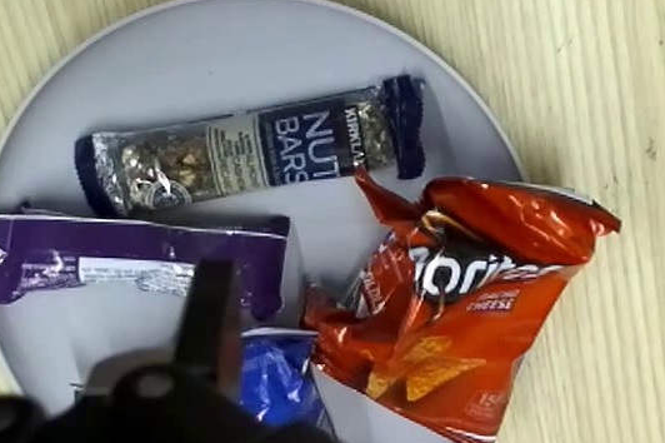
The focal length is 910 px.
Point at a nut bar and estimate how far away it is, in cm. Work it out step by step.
Location: (320, 138)
Endpoints: (83, 187), (420, 124)
Apparent span = √((420 - 83)² + (187 - 124)²) = 343 px
Physical span ≈ 15.8 cm
Depth = focal length × physical span / apparent span = 910 × 15.8 / 343 = 41.9 cm
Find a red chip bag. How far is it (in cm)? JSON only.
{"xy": [481, 254], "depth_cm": 35.1}
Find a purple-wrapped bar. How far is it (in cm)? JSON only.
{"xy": [41, 250], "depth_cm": 41.1}
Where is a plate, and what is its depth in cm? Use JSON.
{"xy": [214, 54], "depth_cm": 41.5}
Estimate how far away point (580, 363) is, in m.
0.447
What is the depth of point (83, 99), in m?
0.420
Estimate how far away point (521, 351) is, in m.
0.402
